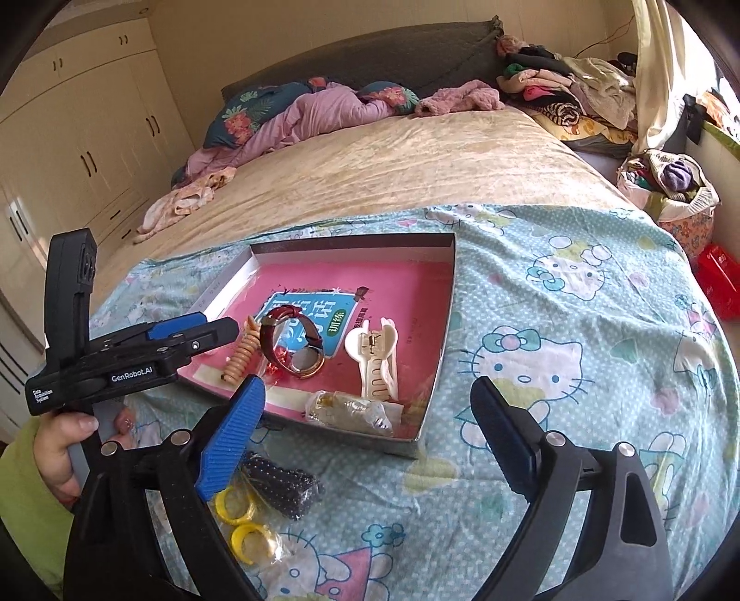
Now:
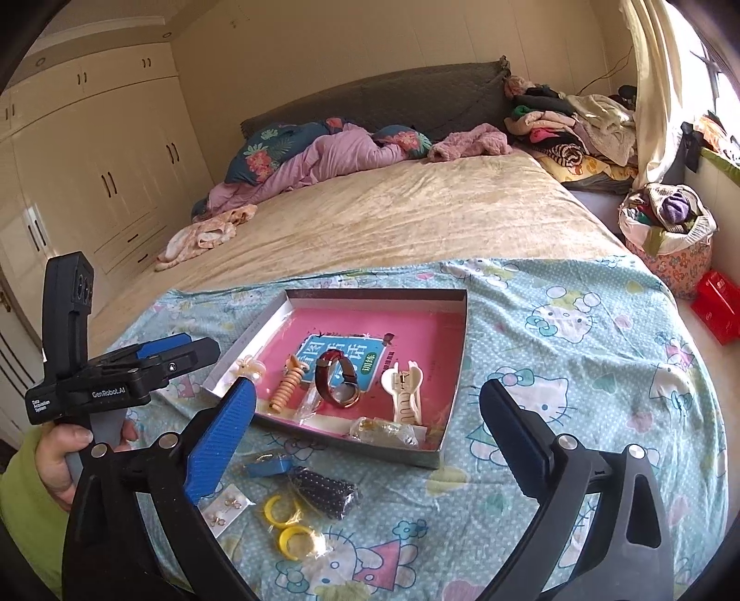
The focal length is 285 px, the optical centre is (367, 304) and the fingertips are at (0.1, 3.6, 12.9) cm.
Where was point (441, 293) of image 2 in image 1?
[425, 239]
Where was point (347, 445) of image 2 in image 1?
[305, 427]
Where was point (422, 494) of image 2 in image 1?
[397, 492]
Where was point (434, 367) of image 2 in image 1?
[415, 326]
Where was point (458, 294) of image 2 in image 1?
[445, 239]
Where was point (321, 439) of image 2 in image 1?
[273, 419]
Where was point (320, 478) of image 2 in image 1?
[272, 468]
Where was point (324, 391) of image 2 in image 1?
[270, 356]
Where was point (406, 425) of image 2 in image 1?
[376, 401]
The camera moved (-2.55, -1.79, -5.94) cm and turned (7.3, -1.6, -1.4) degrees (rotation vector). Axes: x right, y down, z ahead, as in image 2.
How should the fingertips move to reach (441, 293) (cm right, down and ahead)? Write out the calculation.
In image 1: (425, 239)
Lens distortion: too large to triangulate
Estimated depth ≈ 37.4 cm
Right of the camera ≈ 9.9 cm
Down from the camera ≈ -1.4 cm
From the fingertips = (right, down, depth) - fingertips = (9.9, -1.4, 37.4) - (0.1, 3.6, 12.9) = (9.8, -5.0, 24.5) cm
Would the fingertips close on that exact spot? no
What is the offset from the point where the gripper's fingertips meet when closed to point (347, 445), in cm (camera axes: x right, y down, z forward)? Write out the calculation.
In image 1: (305, 427)
Lens distortion: too large to triangulate
Estimated depth ≈ 23.6 cm
Right of the camera ≈ -1.8 cm
Down from the camera ≈ 12.9 cm
From the fingertips = (right, down, depth) - fingertips = (-1.8, 12.9, 23.6) - (0.1, 3.6, 12.9) = (-1.9, 9.3, 10.7) cm
Would the fingertips close on that exact spot? no
